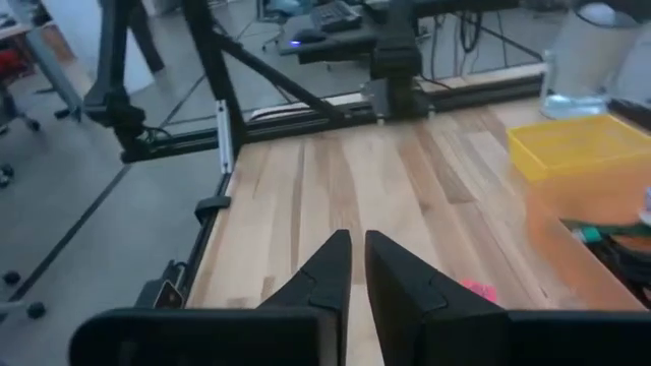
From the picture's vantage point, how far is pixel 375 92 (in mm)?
733

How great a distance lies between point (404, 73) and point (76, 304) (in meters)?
1.798

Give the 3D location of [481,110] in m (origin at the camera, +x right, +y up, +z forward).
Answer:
(0.319, 0.156, 0.686)

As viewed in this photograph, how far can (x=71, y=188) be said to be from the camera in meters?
2.451

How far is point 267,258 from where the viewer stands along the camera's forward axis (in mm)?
454

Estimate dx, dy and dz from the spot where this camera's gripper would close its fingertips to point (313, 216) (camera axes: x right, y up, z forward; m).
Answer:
(-0.031, -0.028, 0.399)

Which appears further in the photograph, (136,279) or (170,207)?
(170,207)

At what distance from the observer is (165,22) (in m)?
4.782

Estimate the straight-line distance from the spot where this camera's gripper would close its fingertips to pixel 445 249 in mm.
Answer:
342

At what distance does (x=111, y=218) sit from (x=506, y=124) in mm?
2265

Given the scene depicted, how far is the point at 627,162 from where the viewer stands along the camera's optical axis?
0.418 m

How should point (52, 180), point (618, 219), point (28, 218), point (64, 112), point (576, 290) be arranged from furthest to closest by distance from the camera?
point (64, 112), point (52, 180), point (28, 218), point (618, 219), point (576, 290)

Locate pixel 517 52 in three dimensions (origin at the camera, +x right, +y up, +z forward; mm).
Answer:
(1679, 1181, 2915)

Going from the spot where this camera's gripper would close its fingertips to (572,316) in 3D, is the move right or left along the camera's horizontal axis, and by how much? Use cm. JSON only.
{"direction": "right", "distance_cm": 1.6}

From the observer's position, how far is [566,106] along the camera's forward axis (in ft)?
2.007

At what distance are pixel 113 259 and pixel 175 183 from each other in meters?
0.666

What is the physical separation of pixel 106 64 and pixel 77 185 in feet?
7.640

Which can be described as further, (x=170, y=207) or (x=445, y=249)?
(x=170, y=207)

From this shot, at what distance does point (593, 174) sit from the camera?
42.7 cm

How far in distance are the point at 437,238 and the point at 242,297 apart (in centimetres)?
25.9

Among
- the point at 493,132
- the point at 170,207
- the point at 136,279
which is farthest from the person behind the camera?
the point at 170,207

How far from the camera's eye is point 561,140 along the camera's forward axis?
1.692ft

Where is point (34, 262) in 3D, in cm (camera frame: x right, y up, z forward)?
(-164.7, -43.2, 184.5)

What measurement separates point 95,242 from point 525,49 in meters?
3.635

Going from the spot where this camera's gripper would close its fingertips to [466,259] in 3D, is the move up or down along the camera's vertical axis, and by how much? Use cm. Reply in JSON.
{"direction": "down", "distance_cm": 7.1}

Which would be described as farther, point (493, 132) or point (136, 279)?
point (136, 279)

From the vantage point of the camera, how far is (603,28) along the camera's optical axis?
0.490m
